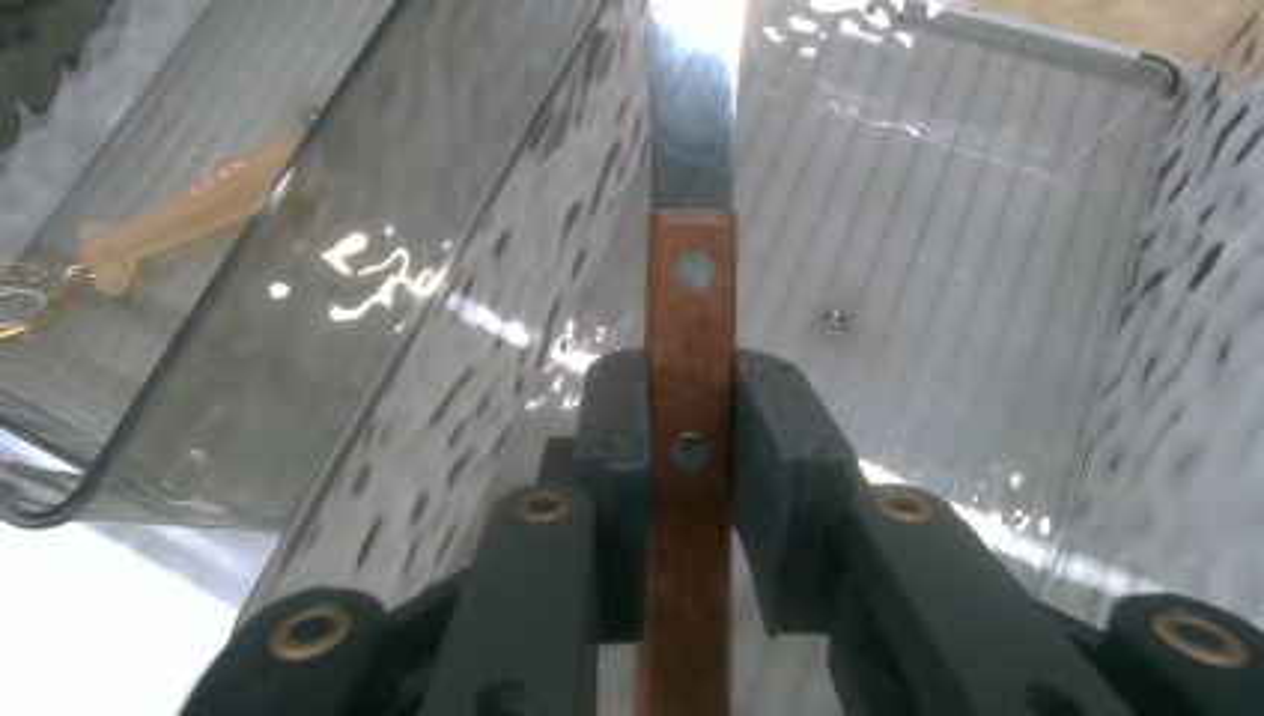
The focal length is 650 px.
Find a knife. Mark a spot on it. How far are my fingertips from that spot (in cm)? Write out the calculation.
Where the fingertips would meet: at (682, 408), depth ≈ 11.2 cm
Knife: at (690, 371), depth ≈ 8.5 cm
Forward = object depth − fingertip depth = 8.5 − 11.2 = -2.7 cm
Right of the fingertips ≈ -0.1 cm
Down from the fingertips ≈ -0.7 cm
Straight-line distance = √(forward² + right² + down²) = √((-2.7)² + (-0.1)² + (-0.7)²) = 2.8 cm
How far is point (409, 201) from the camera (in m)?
0.18
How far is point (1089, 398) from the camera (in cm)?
17.9
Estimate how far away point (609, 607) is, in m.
0.07
